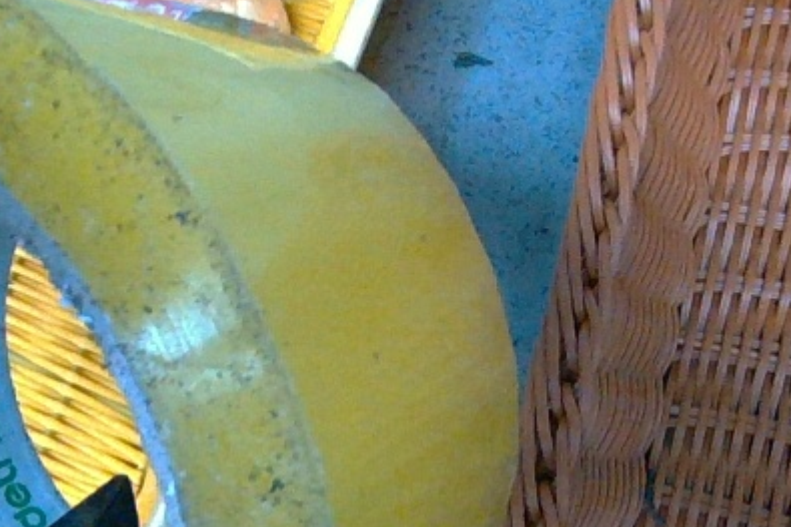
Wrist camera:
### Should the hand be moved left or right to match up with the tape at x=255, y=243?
Left

